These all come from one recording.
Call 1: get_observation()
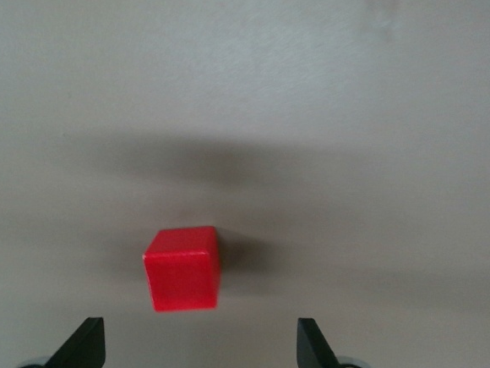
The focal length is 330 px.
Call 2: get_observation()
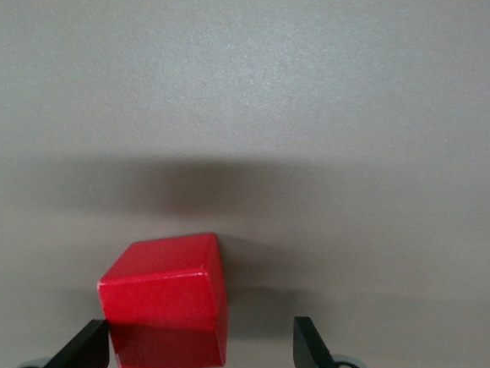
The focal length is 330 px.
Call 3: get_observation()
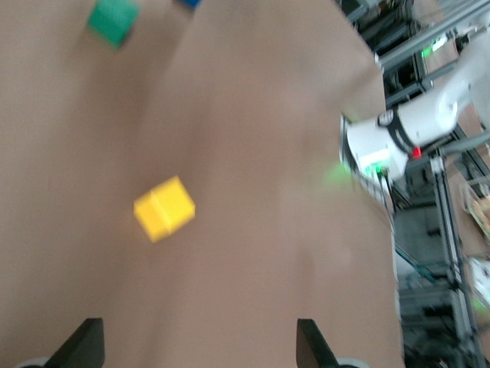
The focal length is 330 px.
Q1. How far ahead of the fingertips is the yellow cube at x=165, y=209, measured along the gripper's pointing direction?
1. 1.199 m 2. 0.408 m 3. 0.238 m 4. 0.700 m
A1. 3

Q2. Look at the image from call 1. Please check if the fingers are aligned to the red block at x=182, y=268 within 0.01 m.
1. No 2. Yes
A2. 1

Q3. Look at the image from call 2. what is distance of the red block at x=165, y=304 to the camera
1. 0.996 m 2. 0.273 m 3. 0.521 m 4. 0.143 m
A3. 4

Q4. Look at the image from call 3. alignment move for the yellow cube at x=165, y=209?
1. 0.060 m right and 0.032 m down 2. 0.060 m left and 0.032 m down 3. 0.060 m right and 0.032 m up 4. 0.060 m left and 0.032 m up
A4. 4

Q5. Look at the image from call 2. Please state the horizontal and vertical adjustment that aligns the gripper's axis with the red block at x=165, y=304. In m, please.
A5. 0.015 m left and 0.019 m up

